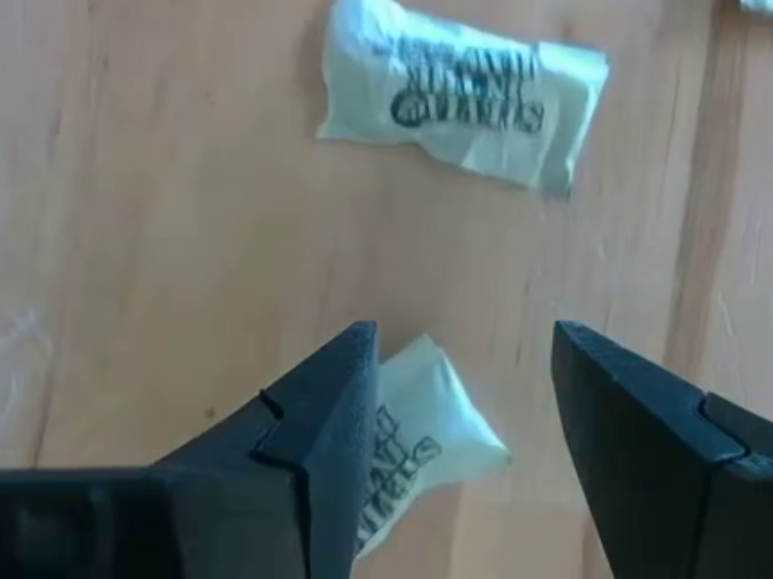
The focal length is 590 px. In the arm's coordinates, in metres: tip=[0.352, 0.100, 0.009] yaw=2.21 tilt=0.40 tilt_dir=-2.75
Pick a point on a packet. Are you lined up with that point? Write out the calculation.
Packet: pixel (472, 94)
Where the gripper would land: (460, 340)
Error right in the picture ≈ 0.002 m
Error up in the picture ≈ 0.052 m
Picture right, in the arm's axes = (cos(yaw), sin(yaw)) = (cos(2.21), sin(2.21)) = (-0.597, 0.803)
Picture up, in the arm's axes = (-sin(yaw), cos(yaw)) = (-0.803, -0.597)
Move = error right · picture right + error up · picture up = 0.002 · (-0.597, 0.803) + 0.052 · (-0.803, -0.597) = (-0.043, -0.029) m
New position = tip + move = (0.352, 0.100) + (-0.043, -0.029) = (0.309, 0.071) m
Length of the move = √((-0.043)² + (-0.029)²) = 0.052 m
Lined up (within 0.02 m)? 0.052 ≥ 0.02, so no
